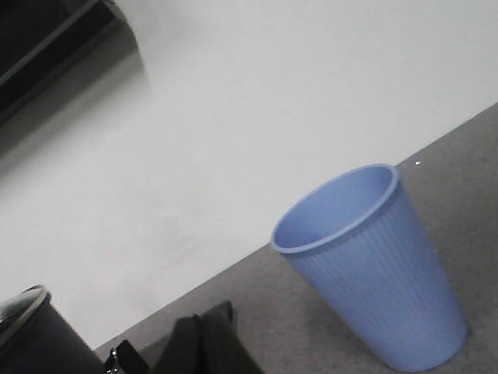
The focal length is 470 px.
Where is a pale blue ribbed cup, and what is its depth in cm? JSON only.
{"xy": [354, 236], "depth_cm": 23.7}
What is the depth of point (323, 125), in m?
0.534
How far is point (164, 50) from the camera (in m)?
0.520
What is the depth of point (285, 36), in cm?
50.5
